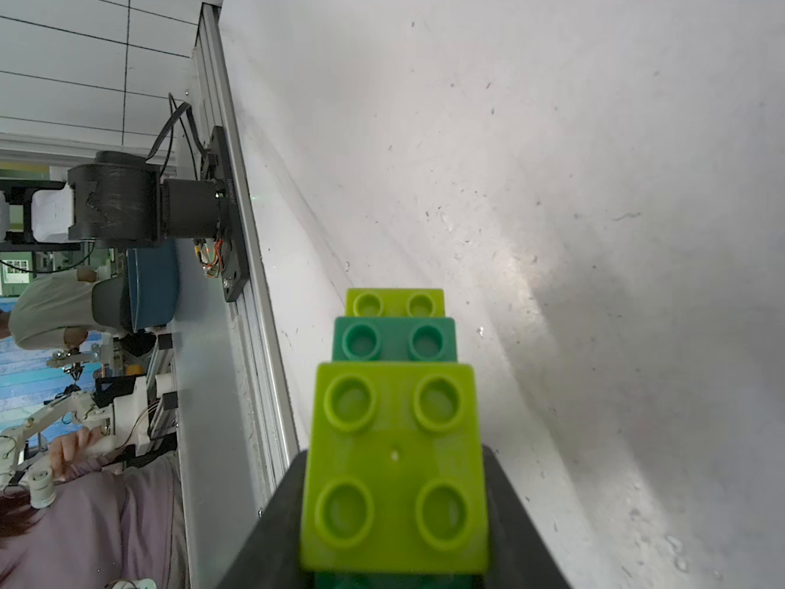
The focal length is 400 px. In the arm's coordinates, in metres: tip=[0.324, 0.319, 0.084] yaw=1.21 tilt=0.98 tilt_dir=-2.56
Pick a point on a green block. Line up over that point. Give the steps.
Green block: pixel (392, 514)
Where the gripper would land: (551, 405)
Error right in the image ≈ 0.018 m (measured in the arm's xy plane; from this camera angle, the point appears left of the landing spot)
Error up in the image ≈ 0.005 m (measured in the arm's xy plane; from this camera angle, the point appears below the landing spot)
Image right, in the arm's axes = (cos(yaw), sin(yaw)) = (cos(1.21), sin(1.21)) = (0.353, 0.936)
Image up, in the arm's axes = (-sin(yaw), cos(yaw)) = (-0.936, 0.353)
Move = error right · image right + error up · image up = 0.018 · (0.353, 0.936) + 0.005 · (-0.936, 0.353) = (0.002, 0.019) m
Target = tip + move = (0.324, 0.319) + (0.002, 0.019) = (0.326, 0.338) m
Length of the move = √(0.002² + 0.019²) = 0.019 m
Lined up to begin with (within 0.02 m)? 0.019 < 0.02, so yes
